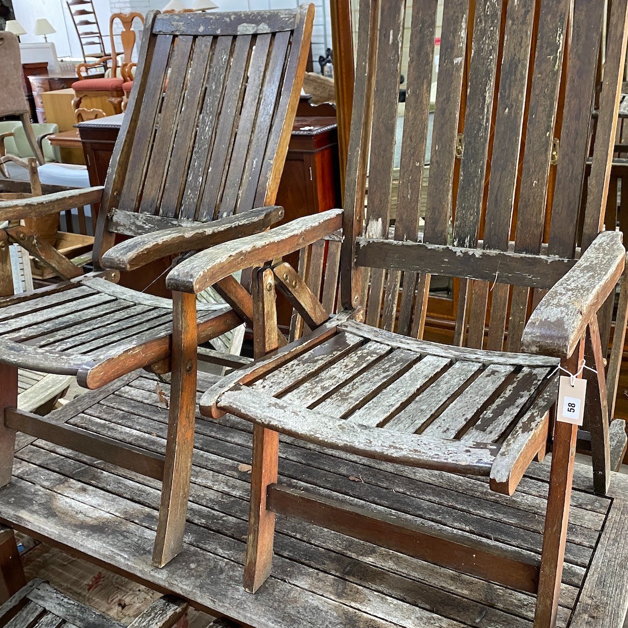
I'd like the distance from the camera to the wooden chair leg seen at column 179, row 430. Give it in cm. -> 172.3 centimetres
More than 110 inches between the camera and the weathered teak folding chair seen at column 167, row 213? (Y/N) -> N
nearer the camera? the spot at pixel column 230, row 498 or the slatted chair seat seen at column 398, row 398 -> the slatted chair seat seen at column 398, row 398
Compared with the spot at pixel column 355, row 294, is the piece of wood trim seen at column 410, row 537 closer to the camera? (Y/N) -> Y
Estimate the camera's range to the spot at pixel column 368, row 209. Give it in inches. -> 77.3 inches
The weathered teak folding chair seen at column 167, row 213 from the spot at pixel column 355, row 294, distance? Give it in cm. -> 51.7 centimetres
